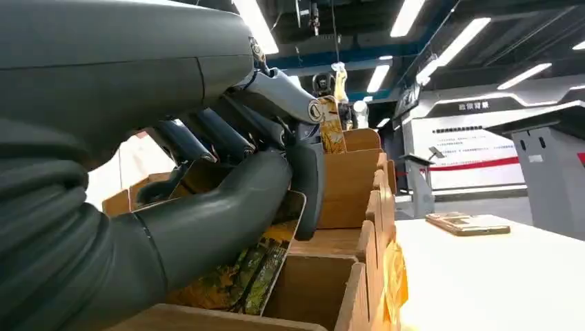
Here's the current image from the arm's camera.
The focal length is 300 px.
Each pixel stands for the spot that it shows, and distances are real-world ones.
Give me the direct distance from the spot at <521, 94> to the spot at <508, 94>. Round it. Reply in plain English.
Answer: That's roughly 0.2 metres.
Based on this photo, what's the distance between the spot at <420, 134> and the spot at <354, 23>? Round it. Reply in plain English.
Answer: Somewhere around 3.2 metres.
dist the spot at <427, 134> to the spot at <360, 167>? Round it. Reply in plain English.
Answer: approx 6.0 metres
